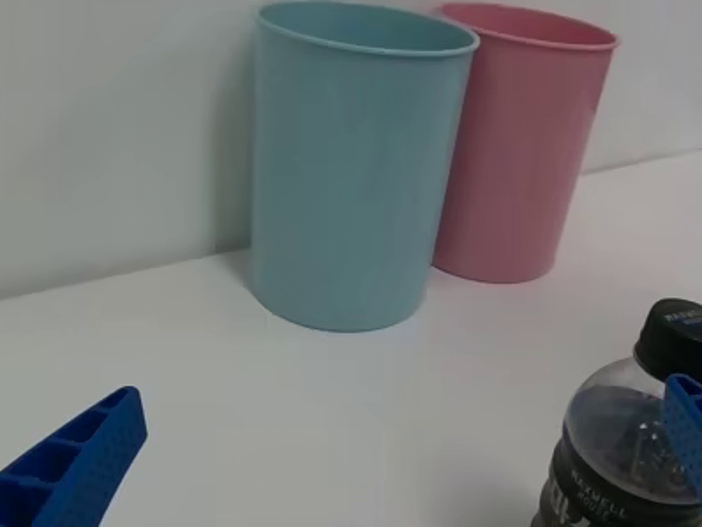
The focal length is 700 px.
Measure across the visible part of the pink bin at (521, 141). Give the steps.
Physical span ≈ 26.6 cm
Edge pixels: (523, 283), (527, 10)
Apparent span = √((527 - 523)² + (283 - 10)²) = 273 px
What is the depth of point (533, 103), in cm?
55.4
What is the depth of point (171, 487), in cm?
38.6
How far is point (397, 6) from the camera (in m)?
0.615
